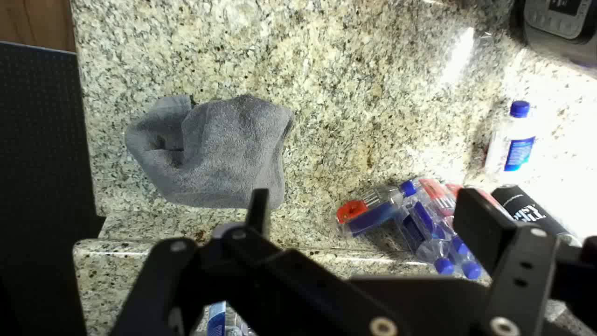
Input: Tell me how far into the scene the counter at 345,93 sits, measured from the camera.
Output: It's 60.0cm away.
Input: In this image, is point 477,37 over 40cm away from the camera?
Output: Yes
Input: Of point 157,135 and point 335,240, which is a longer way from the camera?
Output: It would be point 335,240.
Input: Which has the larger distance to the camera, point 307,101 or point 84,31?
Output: Point 307,101 is further.
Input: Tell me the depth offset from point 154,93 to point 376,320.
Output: I'd say -47.7cm.
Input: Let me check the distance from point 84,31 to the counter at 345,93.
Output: Somewhere around 40.6cm.
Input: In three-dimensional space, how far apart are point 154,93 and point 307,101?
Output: It comes to 25.0cm.
